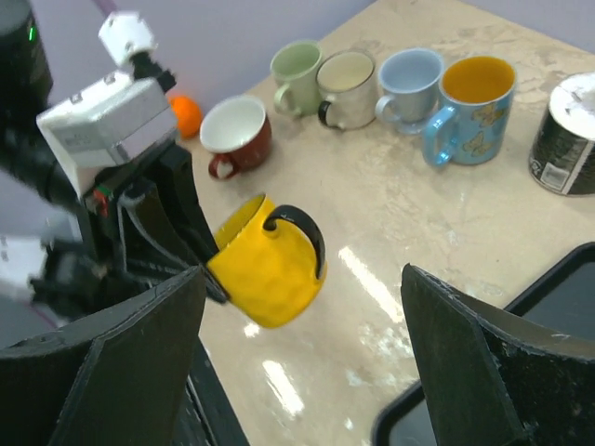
Prompt: What is the position of the black handle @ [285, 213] in inches, measured from the camera along the axes x right, y down, z forward?
Response: [-0.5, -0.4, 10.1]

